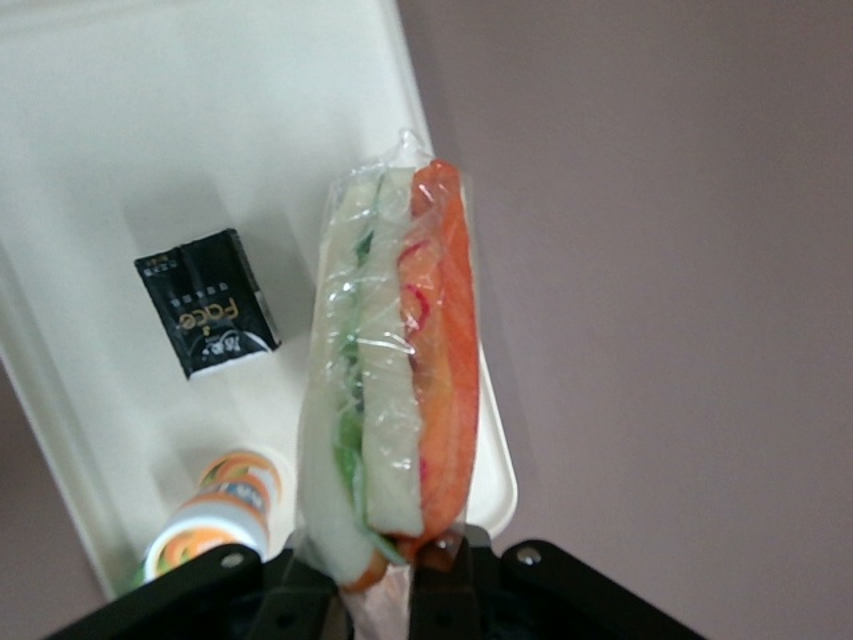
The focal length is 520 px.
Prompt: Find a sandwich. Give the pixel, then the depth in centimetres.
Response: (395, 360), 10.3 centimeters

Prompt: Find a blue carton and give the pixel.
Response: I can't spot any blue carton.

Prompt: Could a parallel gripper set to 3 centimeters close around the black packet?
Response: No.

